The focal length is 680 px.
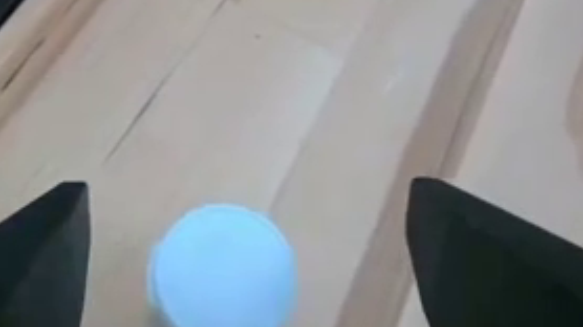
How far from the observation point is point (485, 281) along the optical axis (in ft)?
0.288

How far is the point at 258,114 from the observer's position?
20.5 centimetres

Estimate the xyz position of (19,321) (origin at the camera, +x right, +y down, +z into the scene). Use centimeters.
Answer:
(-3.1, 1.8, 7.6)

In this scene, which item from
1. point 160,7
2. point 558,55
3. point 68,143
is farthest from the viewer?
point 558,55

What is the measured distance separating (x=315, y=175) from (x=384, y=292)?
1.44 inches

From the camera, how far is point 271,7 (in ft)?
0.725

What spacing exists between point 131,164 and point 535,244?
127 millimetres

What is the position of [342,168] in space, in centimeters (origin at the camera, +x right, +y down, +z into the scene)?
(1.4, 0.1, 20.5)

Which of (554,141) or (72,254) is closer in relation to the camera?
(72,254)

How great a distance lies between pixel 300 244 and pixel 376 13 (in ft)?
0.277

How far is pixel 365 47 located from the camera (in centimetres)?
22.4

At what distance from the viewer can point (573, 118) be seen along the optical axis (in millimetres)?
231

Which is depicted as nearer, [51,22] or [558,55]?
[51,22]

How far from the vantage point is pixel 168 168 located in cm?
19.2

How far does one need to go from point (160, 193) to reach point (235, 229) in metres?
0.069

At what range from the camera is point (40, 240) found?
8.2 centimetres

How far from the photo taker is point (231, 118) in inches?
7.98

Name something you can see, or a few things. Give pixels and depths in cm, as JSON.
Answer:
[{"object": "round white cap", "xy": [221, 279], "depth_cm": 12.1}]
